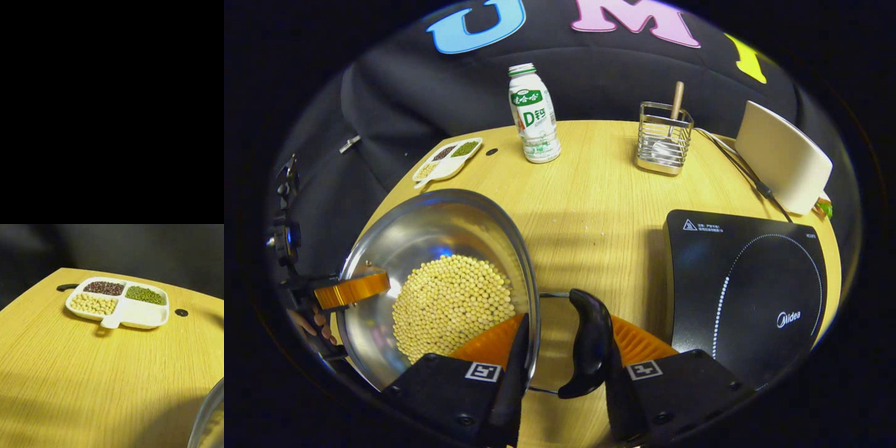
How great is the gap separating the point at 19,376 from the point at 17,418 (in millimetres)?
55

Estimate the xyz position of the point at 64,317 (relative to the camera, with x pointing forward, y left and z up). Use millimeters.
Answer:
(320, 69, 34)

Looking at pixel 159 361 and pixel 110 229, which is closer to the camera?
pixel 159 361

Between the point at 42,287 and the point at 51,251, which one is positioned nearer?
the point at 42,287

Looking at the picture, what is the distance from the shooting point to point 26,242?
0.501 meters

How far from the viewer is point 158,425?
7.09 inches

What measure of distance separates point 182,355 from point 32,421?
0.675 ft

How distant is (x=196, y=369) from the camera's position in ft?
0.855

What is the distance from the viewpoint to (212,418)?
0.148 meters

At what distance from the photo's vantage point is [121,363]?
249 millimetres

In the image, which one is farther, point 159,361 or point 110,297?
point 110,297

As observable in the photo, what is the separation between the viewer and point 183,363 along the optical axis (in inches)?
10.47

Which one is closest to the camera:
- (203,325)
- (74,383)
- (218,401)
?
(218,401)

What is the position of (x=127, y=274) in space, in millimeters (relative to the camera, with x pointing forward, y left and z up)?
(569, -35, 189)

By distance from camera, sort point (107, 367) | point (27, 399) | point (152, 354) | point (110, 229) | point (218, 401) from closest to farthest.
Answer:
point (218, 401) → point (27, 399) → point (107, 367) → point (152, 354) → point (110, 229)

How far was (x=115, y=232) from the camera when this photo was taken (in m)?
0.501

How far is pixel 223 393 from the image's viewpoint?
0.146m

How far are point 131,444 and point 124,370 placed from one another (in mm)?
97

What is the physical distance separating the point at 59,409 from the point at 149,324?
180 mm

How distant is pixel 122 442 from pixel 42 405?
0.083 metres

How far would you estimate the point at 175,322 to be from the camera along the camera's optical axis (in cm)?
36.0

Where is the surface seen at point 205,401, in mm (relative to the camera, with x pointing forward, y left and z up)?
(123, -59, -45)
